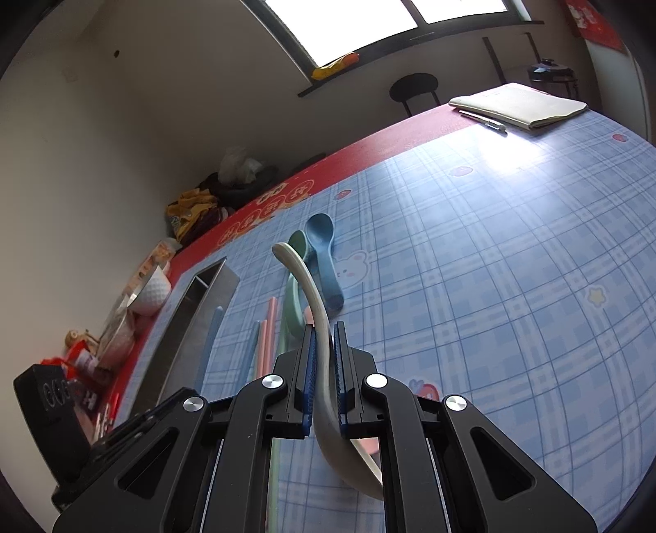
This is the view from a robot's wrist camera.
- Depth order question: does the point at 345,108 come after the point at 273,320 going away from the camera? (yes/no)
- yes
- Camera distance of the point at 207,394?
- The depth of the point at 207,394 is 228 millimetres.
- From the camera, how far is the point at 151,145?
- The point at 151,145 is at a depth of 1024 millimetres.
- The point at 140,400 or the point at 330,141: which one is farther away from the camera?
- Of the point at 140,400 and the point at 330,141, the one farther from the camera is the point at 330,141.
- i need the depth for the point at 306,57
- The point at 306,57 sits 946 millimetres from the camera.
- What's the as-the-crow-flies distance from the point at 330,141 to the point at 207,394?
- The distance separating the point at 330,141 and the point at 207,394 is roughly 1240 millimetres.
